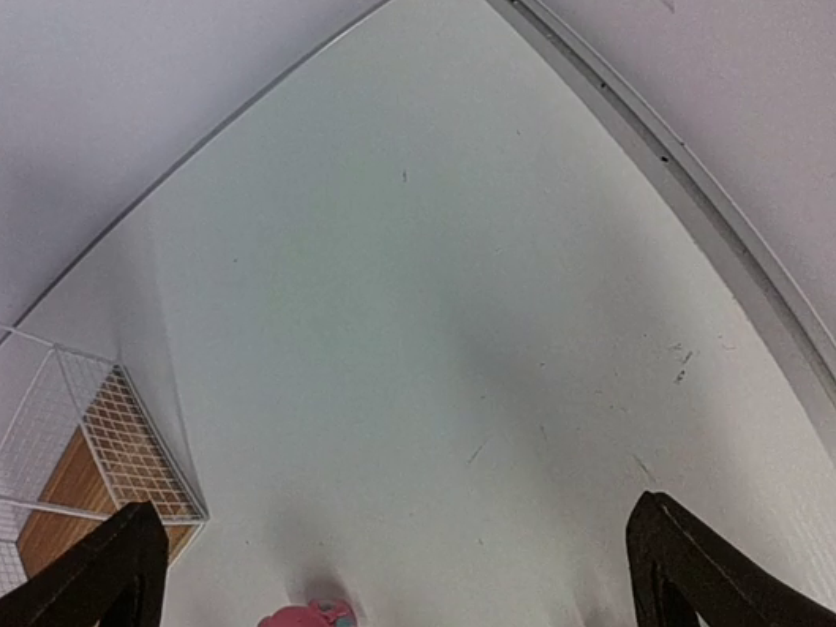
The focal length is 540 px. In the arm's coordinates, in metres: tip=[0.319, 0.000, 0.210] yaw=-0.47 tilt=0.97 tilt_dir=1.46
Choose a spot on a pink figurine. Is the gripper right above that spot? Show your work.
Pink figurine: at (316, 621)
Where the gripper would land: (579, 498)
Gap right in the image ≈ -0.146 m
Gap up in the image ≈ -0.071 m
Image right, in the arm's axes = (cos(yaw), sin(yaw)) = (cos(-0.47), sin(-0.47)) = (0.892, -0.453)
Image up, in the arm's axes = (-sin(yaw), cos(yaw)) = (0.453, 0.892)
Move = gap right * image right + gap up * image up = -0.146 * (0.892, -0.453) + (-0.071) * (0.453, 0.892) = (-0.162, 0.003) m
Target = tip + move = (0.319, 0.000) + (-0.162, 0.003) = (0.157, 0.003) m
Length of the move = sqrt((-0.162)^2 + 0.003^2) = 0.162 m
Lined up (within 0.02 m)? 0.162 >= 0.02, so no
